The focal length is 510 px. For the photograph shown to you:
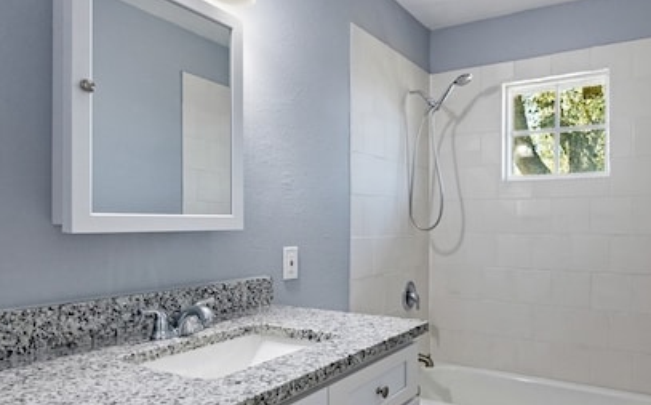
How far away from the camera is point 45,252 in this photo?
48.3 inches

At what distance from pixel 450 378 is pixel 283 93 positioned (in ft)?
6.10

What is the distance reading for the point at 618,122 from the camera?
246 cm

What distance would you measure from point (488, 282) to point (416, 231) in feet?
1.66

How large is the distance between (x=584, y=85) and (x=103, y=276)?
8.12 feet

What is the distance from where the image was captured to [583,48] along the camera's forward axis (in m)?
2.58

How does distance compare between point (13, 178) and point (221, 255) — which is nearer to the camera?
point (13, 178)

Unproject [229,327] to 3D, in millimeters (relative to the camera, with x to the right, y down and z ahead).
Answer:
(-272, 362, 1480)

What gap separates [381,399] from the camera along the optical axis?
1.25 metres

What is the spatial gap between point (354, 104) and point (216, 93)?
86 cm

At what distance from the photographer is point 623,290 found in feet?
7.86

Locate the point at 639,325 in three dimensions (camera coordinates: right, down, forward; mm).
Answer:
(1571, 616, 2345)

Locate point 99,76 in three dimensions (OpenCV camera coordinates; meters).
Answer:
(-0.54, -0.30, 1.32)

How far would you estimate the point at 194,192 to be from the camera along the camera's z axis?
1547 millimetres

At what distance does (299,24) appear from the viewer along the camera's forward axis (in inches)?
80.3

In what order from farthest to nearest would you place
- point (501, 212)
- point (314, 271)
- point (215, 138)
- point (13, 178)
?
point (501, 212), point (314, 271), point (215, 138), point (13, 178)

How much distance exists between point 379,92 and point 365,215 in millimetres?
637

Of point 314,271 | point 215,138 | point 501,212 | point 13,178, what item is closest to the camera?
point 13,178

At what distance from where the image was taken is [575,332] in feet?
8.25

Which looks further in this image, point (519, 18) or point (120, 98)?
point (519, 18)

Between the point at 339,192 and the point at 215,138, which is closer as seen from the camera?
the point at 215,138

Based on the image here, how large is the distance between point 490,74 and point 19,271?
2475mm

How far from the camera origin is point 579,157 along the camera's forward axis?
8.54 ft
